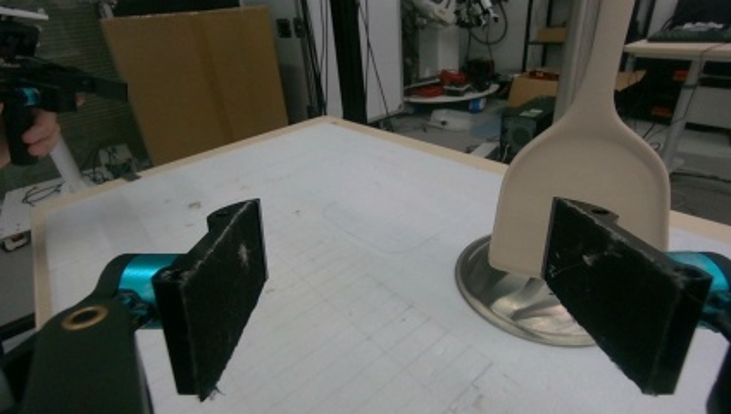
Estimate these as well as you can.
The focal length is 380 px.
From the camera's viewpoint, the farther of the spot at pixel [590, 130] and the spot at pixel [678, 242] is the spot at pixel [678, 242].
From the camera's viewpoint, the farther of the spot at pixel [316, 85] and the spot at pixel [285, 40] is the spot at pixel [285, 40].
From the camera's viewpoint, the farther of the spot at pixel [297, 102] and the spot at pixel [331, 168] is the spot at pixel [297, 102].
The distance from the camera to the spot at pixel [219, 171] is 618 mm.
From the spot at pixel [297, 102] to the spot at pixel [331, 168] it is 1906 mm.
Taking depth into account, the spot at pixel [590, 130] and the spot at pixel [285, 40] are 2288 mm apart.
